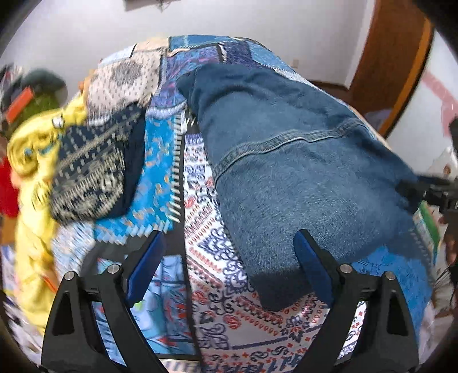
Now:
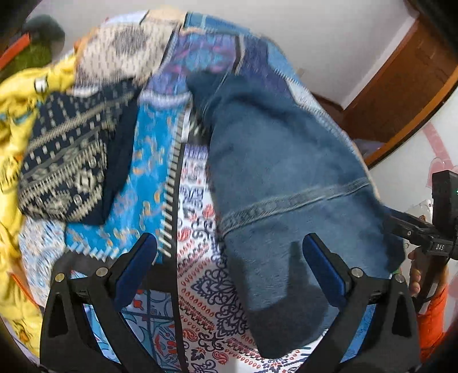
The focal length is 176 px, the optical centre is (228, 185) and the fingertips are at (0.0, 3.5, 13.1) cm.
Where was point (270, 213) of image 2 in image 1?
[243, 154]
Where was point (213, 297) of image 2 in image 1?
[219, 254]
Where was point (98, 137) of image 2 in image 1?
[115, 148]
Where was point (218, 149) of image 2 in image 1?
[204, 124]
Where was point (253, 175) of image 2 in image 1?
[230, 132]
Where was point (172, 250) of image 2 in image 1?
[180, 217]
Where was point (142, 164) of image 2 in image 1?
[152, 158]
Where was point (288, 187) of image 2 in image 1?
[264, 134]
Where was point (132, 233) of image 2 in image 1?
[147, 210]
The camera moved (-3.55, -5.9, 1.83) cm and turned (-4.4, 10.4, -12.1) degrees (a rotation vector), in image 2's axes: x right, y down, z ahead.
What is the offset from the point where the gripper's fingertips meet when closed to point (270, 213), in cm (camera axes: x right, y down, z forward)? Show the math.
Match in image 1: (243, 154)
Lens distortion: small
Corrected for the turn = (243, 154) rotated by (4.4, -10.4, 12.1) degrees = (219, 141)
Shift in y = 141 − 213 = -72 px
Pixels from centre = 141 − 185 = -44 px
Depth = (focal length × move down − pixels from centre × move ahead) ÷ shift = (176 × (-5.9) − (-44) × 1.83) ÷ (-72) = (-1038.4 − (-80.52)) ÷ (-72) = -957.88 ÷ (-72) = 13.3 cm
Right of the camera = (x − centre x) × depth ÷ focal length = (270 − 228) × 13.3 ÷ 176 = 3.2 cm
Down from the camera = (y − centre y) × depth ÷ focal length = (213 − 185) × 13.3 ÷ 176 = 2.1 cm
Offset = (right, down, depth) − fingertips = (3.2, 2.1, 13.3) − (0.0, 3.5, 13.1) = (3.2, -1.4, 0.2) cm
Between the fingers? maybe
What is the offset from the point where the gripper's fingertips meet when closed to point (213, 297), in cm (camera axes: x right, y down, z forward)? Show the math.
Match in image 1: (219, 254)
Lens distortion: too large to triangulate
Depth by eye ≈ 14.0 cm
Right of the camera ≈ -1.5 cm
Down from the camera ≈ 10.6 cm
Offset = (right, down, depth) − fingertips = (-1.5, 10.6, 14.0) − (0.0, 3.5, 13.1) = (-1.5, 7.1, 0.9) cm
Between the fingers? no
